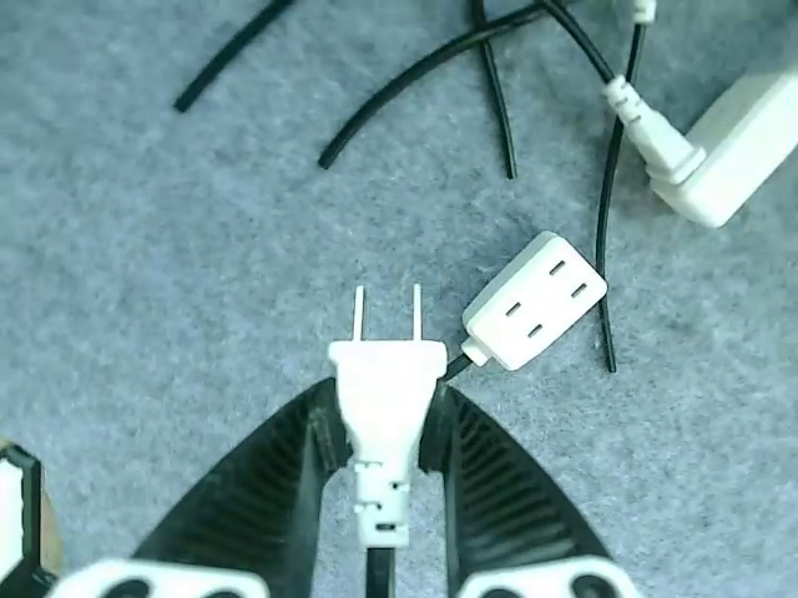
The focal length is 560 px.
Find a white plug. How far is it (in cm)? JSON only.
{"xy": [384, 400], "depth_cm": 12.0}
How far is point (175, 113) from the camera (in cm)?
19.9
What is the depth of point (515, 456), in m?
0.10
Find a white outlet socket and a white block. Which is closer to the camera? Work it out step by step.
White outlet socket: at (535, 304), depth ≈ 19.7 cm
White block: at (743, 136), depth ≈ 17.4 cm
Depths: 17.4 < 19.7
Closer to the camera: white block
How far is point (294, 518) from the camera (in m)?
0.09
